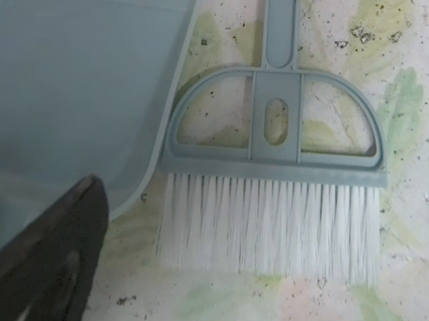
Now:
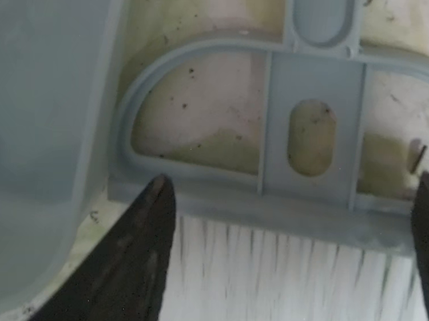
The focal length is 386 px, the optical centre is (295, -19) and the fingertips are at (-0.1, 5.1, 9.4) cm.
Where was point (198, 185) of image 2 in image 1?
[214, 158]
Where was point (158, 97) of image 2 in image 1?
[192, 111]
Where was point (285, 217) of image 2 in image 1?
[263, 170]
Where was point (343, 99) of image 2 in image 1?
[291, 96]
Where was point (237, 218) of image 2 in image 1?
[236, 173]
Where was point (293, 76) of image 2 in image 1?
[265, 86]
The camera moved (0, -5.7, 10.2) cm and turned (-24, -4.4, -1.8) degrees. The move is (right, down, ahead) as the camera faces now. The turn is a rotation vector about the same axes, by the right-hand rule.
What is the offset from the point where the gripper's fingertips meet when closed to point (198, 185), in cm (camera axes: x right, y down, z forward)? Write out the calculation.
In image 1: (214, 158)
Lens distortion: small
With the camera's turn undone = (214, 158) rotated by (24, 4.4, 1.8) degrees = (248, -18)
Parallax in y = -18 − 185 = -203 px
Pixels from centre = -18 − (-19) = 1 px
Depth = (focal length × move down − pixels from centre × move ahead) ÷ parallax = (386 × (-5.7) − 1 × 10.2) ÷ (-203) = (-2200.2 − 10.2) ÷ (-203) = -2210.4 ÷ (-203) = 10.9 cm
Right of the camera ≈ -2.7 cm
Down from the camera ≈ 5.4 cm
From the fingertips = (right, down, depth) − fingertips = (-2.7, 5.4, 10.9) − (-0.1, 5.1, 9.4) = (-2.6, 0.3, 1.5) cm
Would the fingertips close on that exact spot? maybe
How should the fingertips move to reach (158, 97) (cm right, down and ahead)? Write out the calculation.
In image 1: (192, 111)
Lens distortion: small
With the camera's turn undone = (192, 111) rotated by (24, 4.4, 1.8) degrees = (226, -59)
Parallax in y = -59 − 97 = -156 px
Pixels from centre = -59 − (-19) = -40 px
Depth = (focal length × move down − pixels from centre × move ahead) ÷ parallax = (386 × (-5.7) − (-40) × 10.2) ÷ (-156) = (-2200.2 − (-408)) ÷ (-156) = -1792.2 ÷ (-156) = 11.5 cm
Right of the camera ≈ -4.1 cm
Down from the camera ≈ 3.2 cm
From the fingertips = (right, down, depth) − fingertips = (-4.1, 3.2, 11.5) − (-0.1, 5.1, 9.4) = (-4.0, -1.9, 2.1) cm
Would the fingertips close on that exact spot? no
